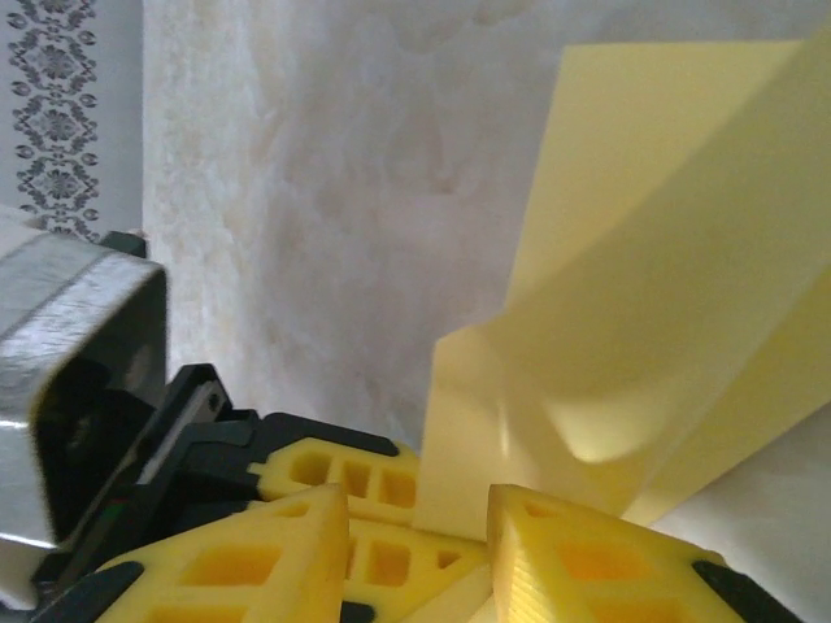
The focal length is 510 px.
From the end effector fingertips to the paper at pixel (658, 334) it is 2.0 in.
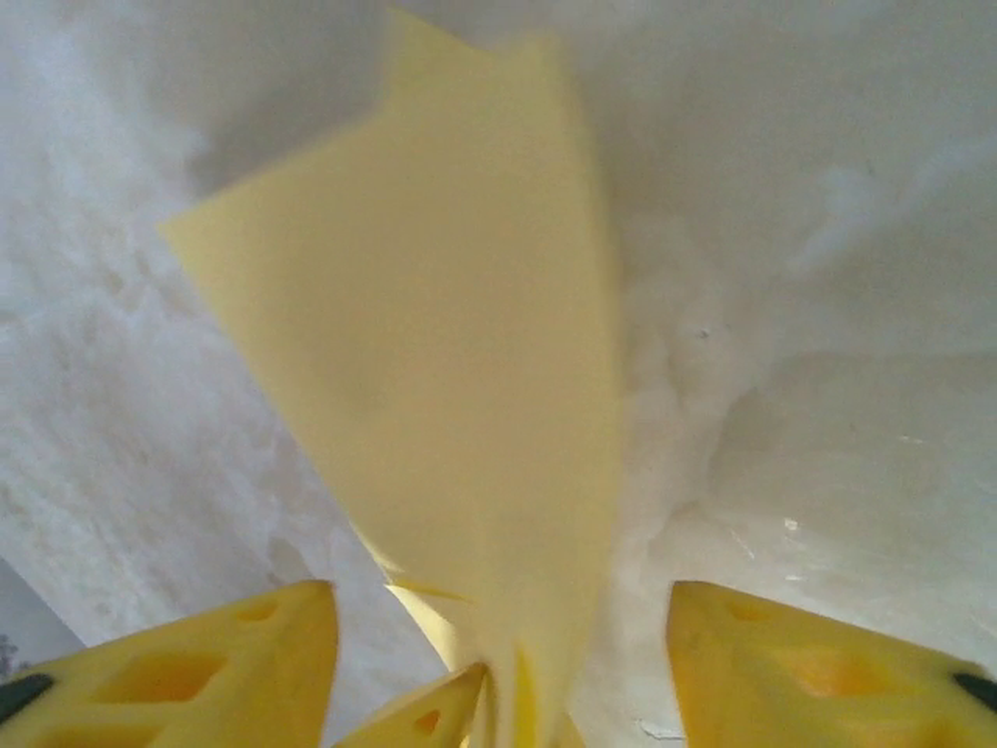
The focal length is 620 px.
From the end effector fingertips to the paper at pixel (407, 281) it is 2.3 in.
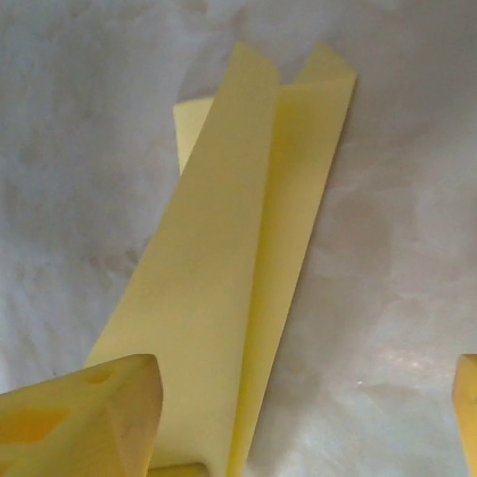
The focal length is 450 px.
From the end effector fingertips to the paper at pixel (306, 124) it is 2.9 in.
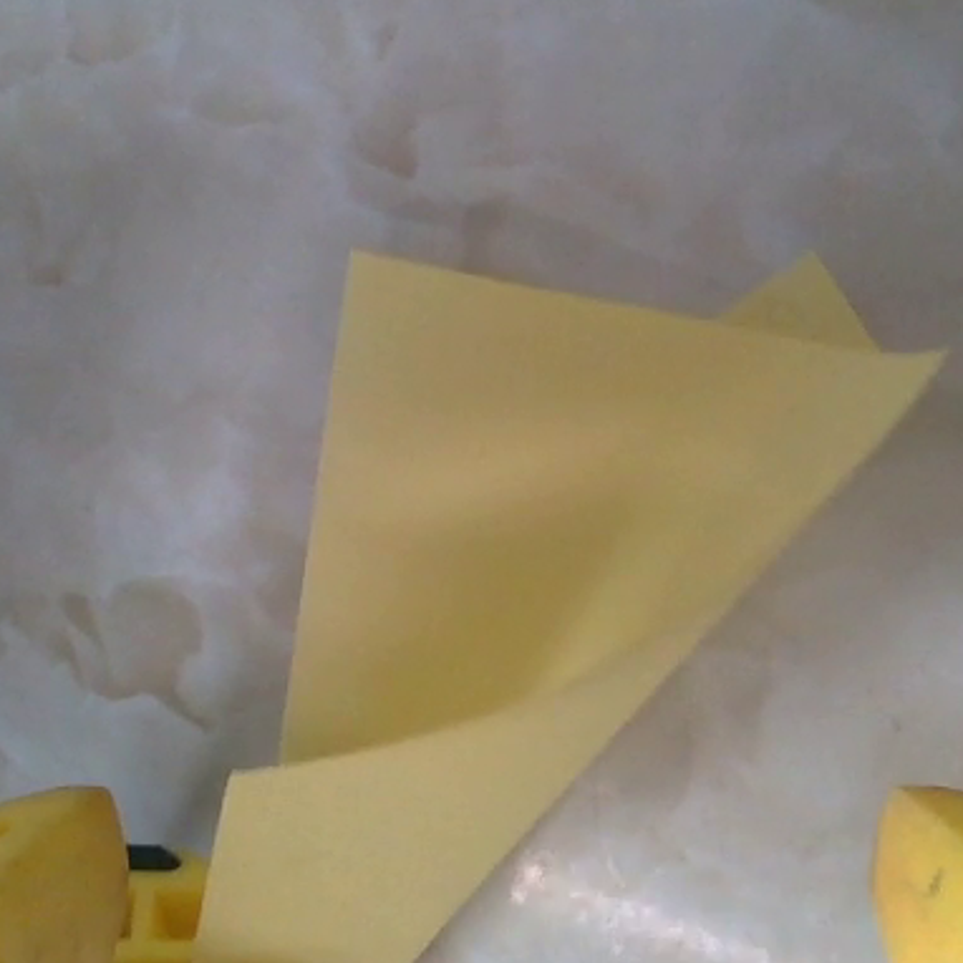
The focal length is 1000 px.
From the end effector fingertips to the paper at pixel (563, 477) it is 2.6 in.
